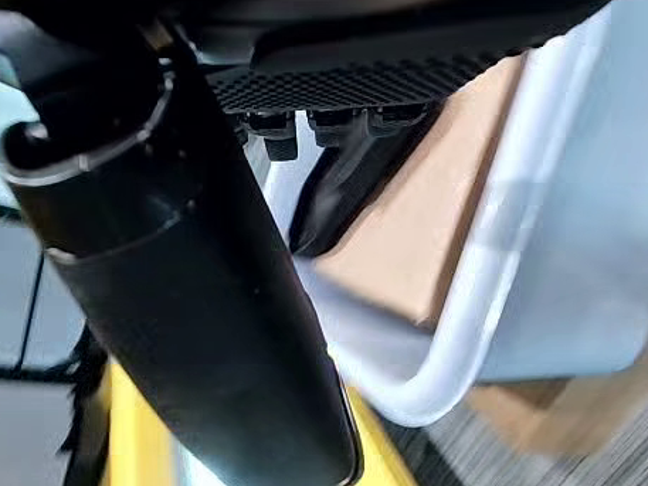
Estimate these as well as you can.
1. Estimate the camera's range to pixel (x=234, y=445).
Maybe 73 mm.
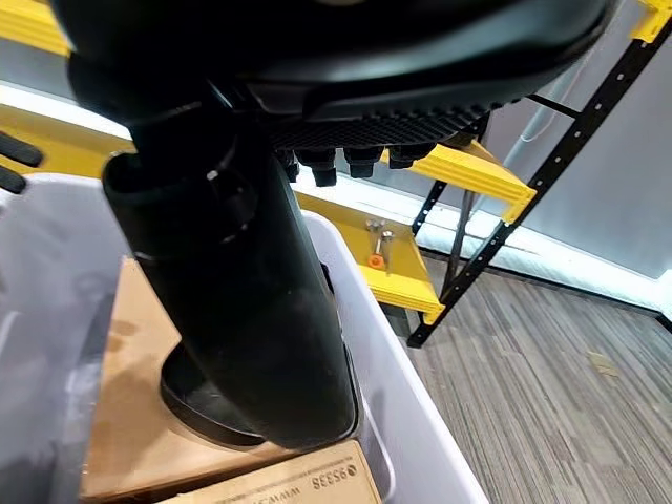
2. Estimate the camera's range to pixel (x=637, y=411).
Maybe 1031 mm.
